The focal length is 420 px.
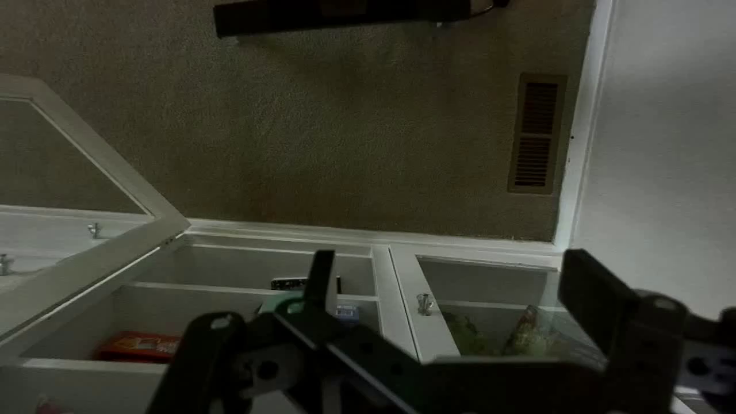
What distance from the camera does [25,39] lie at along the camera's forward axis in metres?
1.162

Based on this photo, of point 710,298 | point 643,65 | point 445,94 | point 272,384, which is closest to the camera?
point 272,384

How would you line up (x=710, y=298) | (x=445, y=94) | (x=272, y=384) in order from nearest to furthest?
(x=272, y=384) → (x=710, y=298) → (x=445, y=94)

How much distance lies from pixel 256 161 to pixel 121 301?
1.740ft

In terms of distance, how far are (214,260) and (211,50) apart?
58.3 cm

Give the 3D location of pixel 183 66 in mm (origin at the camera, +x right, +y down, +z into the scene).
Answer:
(-522, -400, 1175)

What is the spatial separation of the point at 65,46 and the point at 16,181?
1.282 feet

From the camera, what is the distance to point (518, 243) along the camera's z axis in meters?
1.244

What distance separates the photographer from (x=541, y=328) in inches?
31.69

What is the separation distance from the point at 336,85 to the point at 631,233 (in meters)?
0.820

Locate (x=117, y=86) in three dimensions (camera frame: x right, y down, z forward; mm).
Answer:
(-715, -349, 1190)

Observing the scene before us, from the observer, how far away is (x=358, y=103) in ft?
3.942

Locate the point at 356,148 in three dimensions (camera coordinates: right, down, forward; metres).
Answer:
(-0.044, -0.182, 1.235)

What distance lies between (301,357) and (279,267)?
113.3 cm

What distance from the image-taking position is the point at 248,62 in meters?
1.171

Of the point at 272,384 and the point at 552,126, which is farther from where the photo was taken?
the point at 552,126

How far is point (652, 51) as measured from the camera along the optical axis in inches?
35.15

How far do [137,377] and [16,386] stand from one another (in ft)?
0.572

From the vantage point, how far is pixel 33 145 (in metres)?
1.081

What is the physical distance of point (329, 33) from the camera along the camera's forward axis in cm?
115.4

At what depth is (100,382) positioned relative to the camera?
1.860 ft

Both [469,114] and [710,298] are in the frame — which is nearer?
[710,298]

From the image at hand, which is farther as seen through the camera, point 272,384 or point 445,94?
point 445,94
